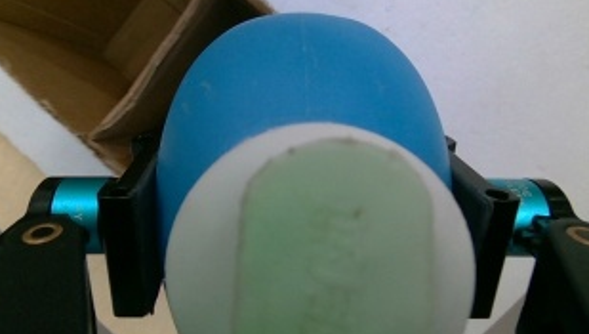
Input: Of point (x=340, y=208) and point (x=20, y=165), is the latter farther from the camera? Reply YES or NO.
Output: YES
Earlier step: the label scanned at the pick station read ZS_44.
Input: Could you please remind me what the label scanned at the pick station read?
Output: The label scanned at the pick station read ZS_44.
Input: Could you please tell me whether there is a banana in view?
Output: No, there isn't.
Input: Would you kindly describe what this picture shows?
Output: A close-up view shows a rounded blue and white object with a pale green panel between two black gripper jaws, with part of an open cardboard box behind it on the left.
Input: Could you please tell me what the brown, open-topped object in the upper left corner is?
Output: It is a cardboard box.
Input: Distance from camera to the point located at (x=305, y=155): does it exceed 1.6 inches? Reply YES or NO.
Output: YES
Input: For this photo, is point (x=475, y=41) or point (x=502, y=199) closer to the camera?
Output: point (x=502, y=199)
